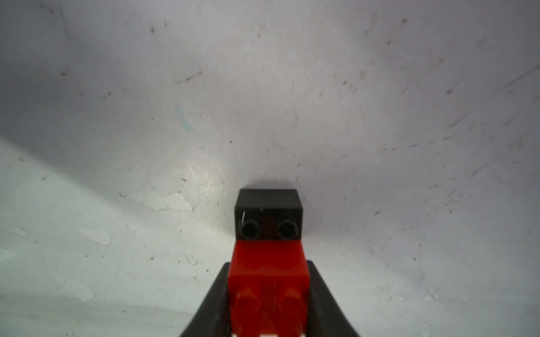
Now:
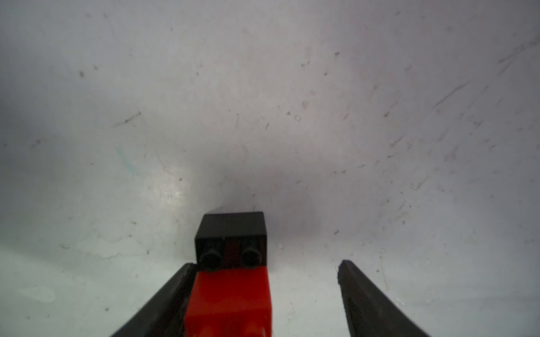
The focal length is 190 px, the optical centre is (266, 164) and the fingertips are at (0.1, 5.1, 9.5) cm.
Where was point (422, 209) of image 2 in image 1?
[474, 199]
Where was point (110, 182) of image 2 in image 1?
[166, 137]
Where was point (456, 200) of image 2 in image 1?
[513, 193]
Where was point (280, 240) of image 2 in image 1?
[318, 214]
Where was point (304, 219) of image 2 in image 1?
[345, 195]
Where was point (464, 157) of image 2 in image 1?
[531, 147]
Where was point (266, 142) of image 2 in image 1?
[318, 110]
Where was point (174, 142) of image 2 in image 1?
[230, 101]
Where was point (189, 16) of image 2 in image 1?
out of view
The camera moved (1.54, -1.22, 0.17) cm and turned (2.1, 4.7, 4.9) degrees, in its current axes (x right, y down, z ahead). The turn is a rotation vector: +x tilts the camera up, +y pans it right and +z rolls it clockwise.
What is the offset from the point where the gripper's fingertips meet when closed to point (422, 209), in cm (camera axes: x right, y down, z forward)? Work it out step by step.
In image 1: (474, 199)
Lens distortion: small
With the camera's turn undone = (474, 199) rotated by (-2.1, -4.7, -4.9) degrees = (446, 187)
Disparity in x = 446 - 422 = 24 px
Pixels from centre = 446 - 266 = 180 px
Depth = (focal length · move right - pixels from centre · move ahead) / disparity = (190 · 1.54 - 180 · 0.17) / 24 = (292.6 - 30.6) / 24 = 262 / 24 = 10.9 cm
Right of the camera ≈ 9.0 cm
Down from the camera ≈ 2.4 cm
From the fingertips = (right, down, depth) - fingertips = (9.0, 2.4, 10.9) - (0.1, 5.1, 9.5) = (8.9, -2.7, 1.4) cm
Between the fingers? no
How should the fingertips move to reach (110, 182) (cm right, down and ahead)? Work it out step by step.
In image 1: (166, 137)
Lens distortion: small
With the camera's turn undone = (166, 137) rotated by (-2.1, -4.7, -4.9) degrees = (144, 153)
Disparity in x = 144 - 110 = 34 px
Pixels from centre = 144 - 266 = -122 px
Depth = (focal length · move right - pixels from centre · move ahead) / disparity = (190 · 1.54 - (-122) · 0.17) / 34 = (292.6 - (-20.74)) / 34 = 313.34 / 34 = 9.2 cm
Right of the camera = (x - centre x) · depth / focal length = (110 - 266) · 9.2 / 190 = -7.6 cm
Down from the camera = (y - centre y) · depth / focal length = (182 - 164) · 9.2 / 190 = 0.9 cm
From the fingertips = (right, down, depth) - fingertips = (-7.6, 0.9, 9.2) - (0.1, 5.1, 9.5) = (-7.7, -4.2, -0.3) cm
Between the fingers? no
